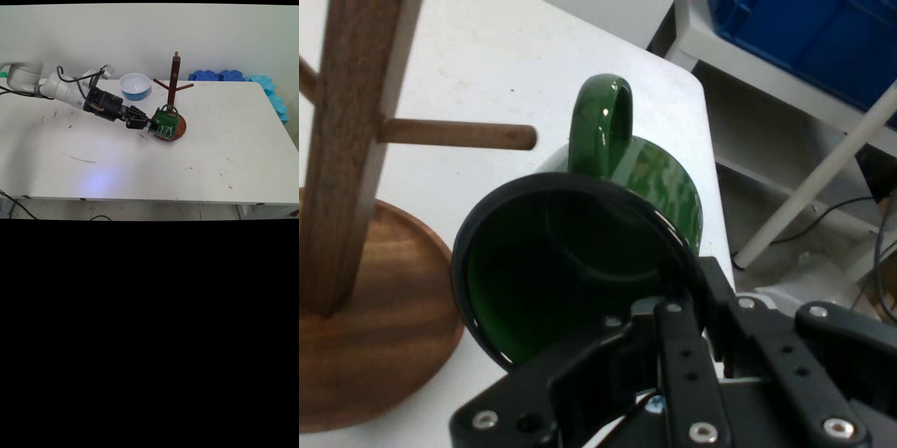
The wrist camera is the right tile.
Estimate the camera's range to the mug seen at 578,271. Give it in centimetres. 24 centimetres
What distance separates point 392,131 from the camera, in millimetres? 212 millimetres
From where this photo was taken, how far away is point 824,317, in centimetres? 14 centimetres
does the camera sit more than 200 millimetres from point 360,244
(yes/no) Yes
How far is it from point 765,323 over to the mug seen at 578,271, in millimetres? 118 millimetres
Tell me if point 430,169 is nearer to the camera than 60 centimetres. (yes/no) Yes
